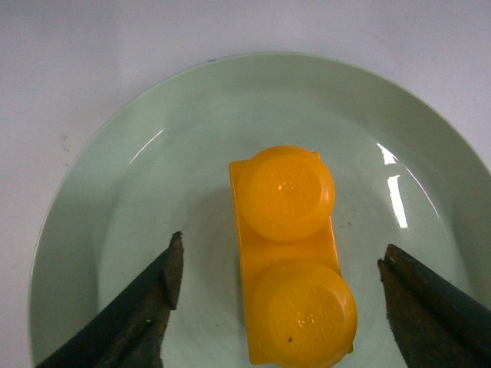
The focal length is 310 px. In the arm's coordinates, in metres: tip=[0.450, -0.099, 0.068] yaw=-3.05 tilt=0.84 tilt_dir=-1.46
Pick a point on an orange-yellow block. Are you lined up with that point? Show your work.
Orange-yellow block: pixel (290, 257)
Where the gripper would land, going straight down: (279, 261)
Offset right in the picture ≈ 0.003 m
Offset up in the picture ≈ 0.000 m
Picture right, in the arm's axes = (cos(yaw), sin(yaw)) = (cos(-3.05), sin(-3.05)) = (-0.996, -0.091)
Picture up, in the arm's axes = (-sin(yaw), cos(yaw)) = (0.091, -0.996)
Move = offset right * picture right + offset up * picture up = 0.003 * (-0.996, -0.091) + 0.000 * (0.091, -0.996) = (-0.003, 0.000) m
Goal = tip + move = (0.450, -0.099) + (-0.003, 0.000) = (0.447, -0.099) m
Length of the move = sqrt((-0.003)^2 + 0.000^2) = 0.003 m
Lined up (within 0.02 m)? 0.003 < 0.02, so yes
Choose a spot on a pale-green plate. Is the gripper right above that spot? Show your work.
Pale-green plate: pixel (116, 192)
Where the gripper would land, going straight down: (279, 261)
Offset right in the picture ≈ -0.066 m
Offset up in the picture ≈ 0.032 m
Picture right, in the arm's axes = (cos(yaw), sin(yaw)) = (cos(-3.05), sin(-3.05)) = (-0.996, -0.091)
Picture up, in the arm's axes = (-sin(yaw), cos(yaw)) = (0.091, -0.996)
Move = offset right * picture right + offset up * picture up = -0.066 * (-0.996, -0.091) + 0.032 * (0.091, -0.996) = (0.069, -0.026) m
Goal = tip + move = (0.450, -0.099) + (0.069, -0.026) = (0.519, -0.125) m
Length of the move = sqrt(0.069^2 + (-0.026)^2) = 0.074 m
Lined up (within 0.02 m)? 0.074 >= 0.02, so no
